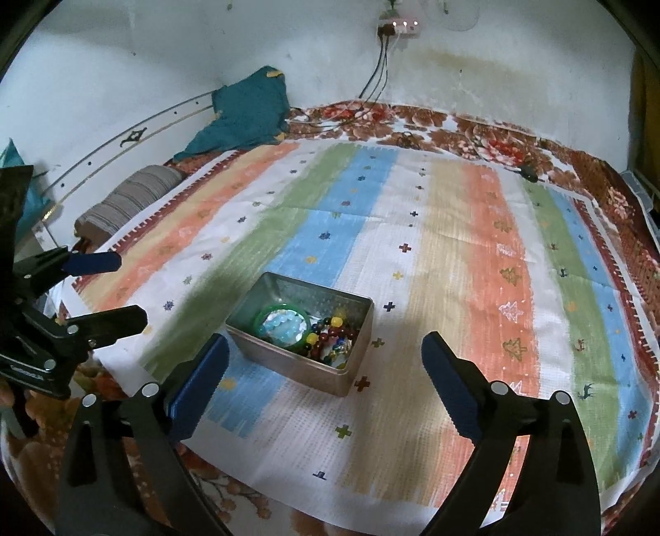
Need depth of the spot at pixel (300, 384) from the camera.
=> Around 26.4 cm
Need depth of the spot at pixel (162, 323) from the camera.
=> Around 33.0 cm
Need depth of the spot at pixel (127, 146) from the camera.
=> Around 71.8 cm
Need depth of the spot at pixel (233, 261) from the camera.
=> Around 41.9 cm
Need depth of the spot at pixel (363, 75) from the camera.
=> Around 83.6 cm
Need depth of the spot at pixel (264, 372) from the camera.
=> Around 27.5 cm
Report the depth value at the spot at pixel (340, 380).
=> Around 22.0 cm
